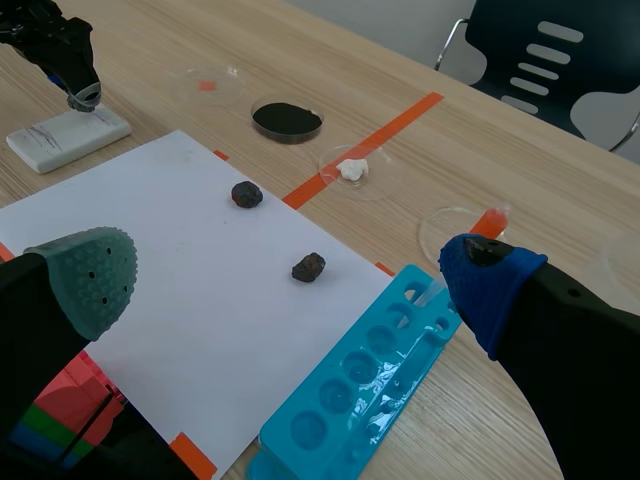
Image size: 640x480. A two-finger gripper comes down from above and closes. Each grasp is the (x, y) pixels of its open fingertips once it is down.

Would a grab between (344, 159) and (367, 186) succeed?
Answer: Yes

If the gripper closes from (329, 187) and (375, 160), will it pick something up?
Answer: Yes

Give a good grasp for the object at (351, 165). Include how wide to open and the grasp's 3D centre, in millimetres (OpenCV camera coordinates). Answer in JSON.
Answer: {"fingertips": [[327, 166], [376, 177]], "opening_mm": 54, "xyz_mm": [27, -71, 424]}

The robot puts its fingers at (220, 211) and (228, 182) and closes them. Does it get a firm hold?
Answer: No

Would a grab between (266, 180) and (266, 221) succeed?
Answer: No

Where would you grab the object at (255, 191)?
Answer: [[243, 220], [250, 179]]

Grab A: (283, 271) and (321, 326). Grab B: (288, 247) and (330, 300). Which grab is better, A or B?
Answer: B

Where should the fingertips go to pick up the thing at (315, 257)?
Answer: [[297, 256], [320, 290]]

